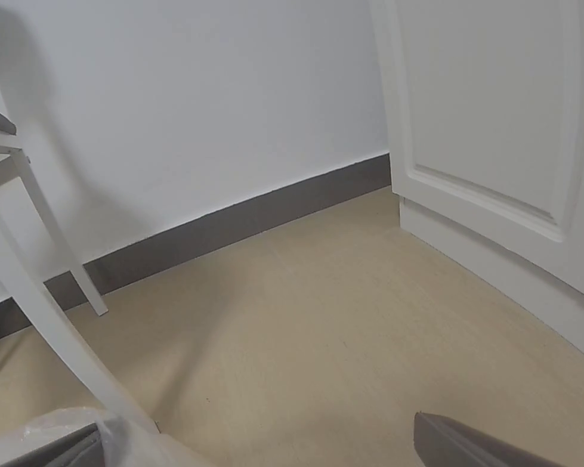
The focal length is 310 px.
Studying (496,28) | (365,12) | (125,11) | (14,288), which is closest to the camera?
(14,288)

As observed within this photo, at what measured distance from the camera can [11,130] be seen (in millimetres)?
367

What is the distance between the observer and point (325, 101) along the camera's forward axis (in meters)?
0.718

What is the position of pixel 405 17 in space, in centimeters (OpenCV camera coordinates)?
(17.2, -32.5, 40.7)

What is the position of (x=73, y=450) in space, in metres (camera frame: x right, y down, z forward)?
(-0.055, 0.054, 0.055)

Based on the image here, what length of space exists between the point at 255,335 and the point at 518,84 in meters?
0.490

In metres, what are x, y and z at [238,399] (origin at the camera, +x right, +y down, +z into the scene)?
(-0.068, 0.217, 0.367)

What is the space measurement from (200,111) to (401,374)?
60.9 cm

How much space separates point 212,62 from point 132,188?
317 millimetres

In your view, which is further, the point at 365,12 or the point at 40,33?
the point at 365,12

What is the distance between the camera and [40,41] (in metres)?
0.439

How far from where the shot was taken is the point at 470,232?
465 mm

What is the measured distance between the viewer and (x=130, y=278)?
0.679 meters

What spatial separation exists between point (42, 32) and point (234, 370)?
719 millimetres

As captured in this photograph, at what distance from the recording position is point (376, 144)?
815mm

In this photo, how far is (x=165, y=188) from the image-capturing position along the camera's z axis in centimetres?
65.5

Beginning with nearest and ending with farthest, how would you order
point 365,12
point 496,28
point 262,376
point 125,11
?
point 496,28, point 262,376, point 125,11, point 365,12

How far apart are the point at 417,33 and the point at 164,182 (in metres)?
0.554

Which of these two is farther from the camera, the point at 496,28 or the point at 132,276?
the point at 132,276

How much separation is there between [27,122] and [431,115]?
745 millimetres

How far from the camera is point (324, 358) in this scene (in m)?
0.405

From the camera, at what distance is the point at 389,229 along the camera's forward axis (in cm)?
67.0

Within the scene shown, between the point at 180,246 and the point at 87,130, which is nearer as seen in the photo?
the point at 87,130
